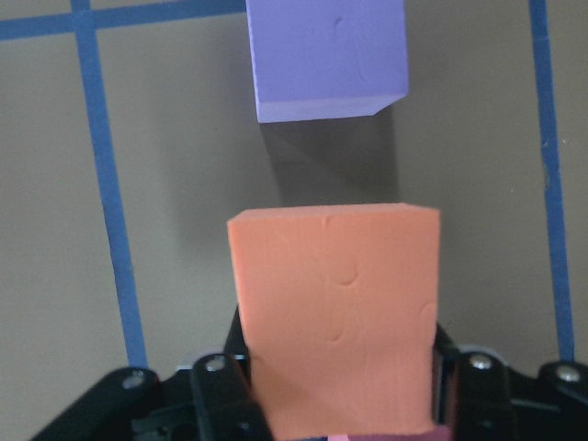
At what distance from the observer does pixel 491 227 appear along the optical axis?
248 mm

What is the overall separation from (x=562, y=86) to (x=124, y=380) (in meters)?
0.265

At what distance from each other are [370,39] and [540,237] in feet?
0.524

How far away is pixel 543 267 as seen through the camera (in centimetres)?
25.2

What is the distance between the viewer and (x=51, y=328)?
23.6 centimetres

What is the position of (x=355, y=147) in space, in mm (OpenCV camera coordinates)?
(30, -40, 240)

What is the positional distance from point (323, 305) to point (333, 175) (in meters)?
0.126

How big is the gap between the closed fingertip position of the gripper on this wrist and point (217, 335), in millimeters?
107

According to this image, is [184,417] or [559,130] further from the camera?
[559,130]

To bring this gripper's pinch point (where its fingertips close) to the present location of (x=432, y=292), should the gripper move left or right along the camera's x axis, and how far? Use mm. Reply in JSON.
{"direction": "right", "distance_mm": 26}

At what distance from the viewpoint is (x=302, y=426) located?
12.9 centimetres

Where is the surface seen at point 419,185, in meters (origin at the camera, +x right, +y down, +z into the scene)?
(0.067, -0.019, 0.243)

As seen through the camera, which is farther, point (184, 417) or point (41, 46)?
point (41, 46)

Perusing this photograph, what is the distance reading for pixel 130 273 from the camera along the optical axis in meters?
0.237

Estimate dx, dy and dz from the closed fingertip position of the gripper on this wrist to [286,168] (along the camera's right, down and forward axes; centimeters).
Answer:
(-2.0, -6.7, 7.9)

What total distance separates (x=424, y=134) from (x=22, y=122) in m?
0.218

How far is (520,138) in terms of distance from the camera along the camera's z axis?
245 millimetres

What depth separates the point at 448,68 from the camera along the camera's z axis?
0.785ft

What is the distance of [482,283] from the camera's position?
0.251 m

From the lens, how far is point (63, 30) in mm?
225

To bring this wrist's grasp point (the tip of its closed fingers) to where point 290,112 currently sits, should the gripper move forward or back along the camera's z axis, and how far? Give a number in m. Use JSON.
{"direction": "forward", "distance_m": 0.046}

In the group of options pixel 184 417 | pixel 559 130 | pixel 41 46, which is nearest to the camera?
pixel 184 417

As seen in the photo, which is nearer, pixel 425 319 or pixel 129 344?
pixel 425 319

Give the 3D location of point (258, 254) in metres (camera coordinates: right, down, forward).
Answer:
(-0.012, 0.010, 0.122)

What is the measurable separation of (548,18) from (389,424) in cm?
23.5

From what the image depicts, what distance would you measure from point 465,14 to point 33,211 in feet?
0.850

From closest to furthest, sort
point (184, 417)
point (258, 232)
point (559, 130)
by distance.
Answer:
point (184, 417) < point (258, 232) < point (559, 130)
